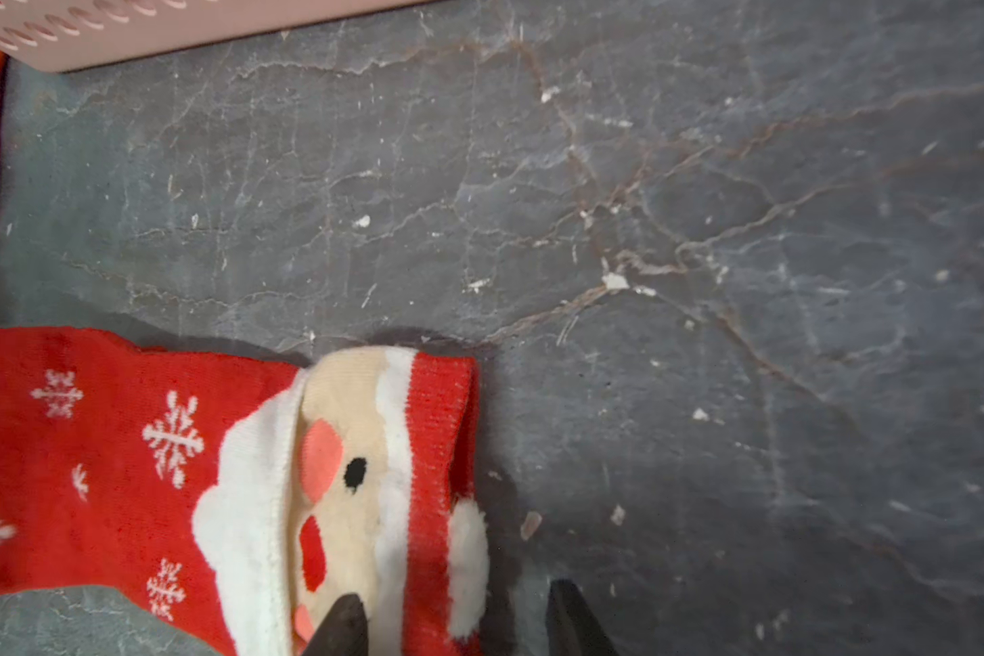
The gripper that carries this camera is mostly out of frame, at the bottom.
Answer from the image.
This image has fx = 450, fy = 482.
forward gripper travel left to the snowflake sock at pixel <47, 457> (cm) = 5
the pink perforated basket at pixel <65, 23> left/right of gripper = left
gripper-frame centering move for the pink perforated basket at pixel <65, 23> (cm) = left 15, up 12
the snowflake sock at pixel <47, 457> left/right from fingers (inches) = left 5
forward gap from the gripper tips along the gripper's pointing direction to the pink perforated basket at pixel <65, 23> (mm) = 142
